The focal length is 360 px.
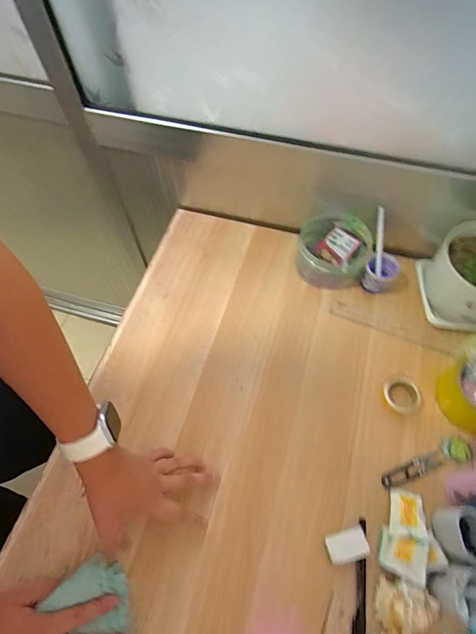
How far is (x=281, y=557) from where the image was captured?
441 millimetres

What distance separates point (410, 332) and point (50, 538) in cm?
58.7

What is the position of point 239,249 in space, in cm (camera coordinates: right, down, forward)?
(0.3, -12.6, 67.5)

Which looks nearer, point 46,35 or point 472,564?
point 472,564

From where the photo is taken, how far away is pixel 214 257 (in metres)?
0.659

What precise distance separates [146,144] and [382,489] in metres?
0.638

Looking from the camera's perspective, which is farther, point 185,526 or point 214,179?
point 214,179

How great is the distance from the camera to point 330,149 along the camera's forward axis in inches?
20.73

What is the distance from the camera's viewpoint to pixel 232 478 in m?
0.486

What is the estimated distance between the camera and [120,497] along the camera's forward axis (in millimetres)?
390

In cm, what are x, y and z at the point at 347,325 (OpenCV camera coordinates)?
(17.9, 1.4, 58.9)

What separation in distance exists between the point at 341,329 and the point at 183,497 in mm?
342

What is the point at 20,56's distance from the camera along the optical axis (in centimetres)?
58.1

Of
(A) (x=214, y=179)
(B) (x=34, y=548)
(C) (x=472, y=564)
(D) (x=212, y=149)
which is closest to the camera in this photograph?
(C) (x=472, y=564)

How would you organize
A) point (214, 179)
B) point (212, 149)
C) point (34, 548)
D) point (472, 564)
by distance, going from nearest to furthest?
point (472, 564) → point (34, 548) → point (212, 149) → point (214, 179)

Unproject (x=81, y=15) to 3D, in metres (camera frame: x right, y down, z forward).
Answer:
(-0.204, -0.392, 0.467)

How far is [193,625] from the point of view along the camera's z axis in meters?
0.409

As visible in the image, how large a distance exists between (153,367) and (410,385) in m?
0.388

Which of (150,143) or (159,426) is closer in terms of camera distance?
(159,426)

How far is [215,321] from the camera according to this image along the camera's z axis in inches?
23.41

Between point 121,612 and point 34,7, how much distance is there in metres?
0.749

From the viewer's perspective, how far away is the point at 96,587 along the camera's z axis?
404 millimetres

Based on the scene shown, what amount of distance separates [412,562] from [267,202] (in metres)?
0.560
